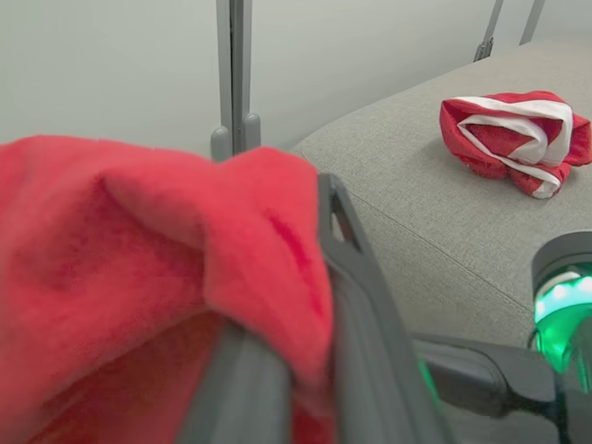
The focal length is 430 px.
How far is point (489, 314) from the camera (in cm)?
39.4
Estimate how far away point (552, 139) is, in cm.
42.4
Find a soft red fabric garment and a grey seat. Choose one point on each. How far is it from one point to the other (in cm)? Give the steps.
Soft red fabric garment: at (514, 133), depth ≈ 44.0 cm
Grey seat: at (456, 227), depth ≈ 44.4 cm
Difference in the image plane ≈ 11.4 cm
Depth difference = 44.4 − 44.0 = 0.4 cm
Straight-line distance = √(difference in the image plane² + depth difference²) = √(11.4² + 0.4²) = 11.4 cm
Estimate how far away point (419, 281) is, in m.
0.437
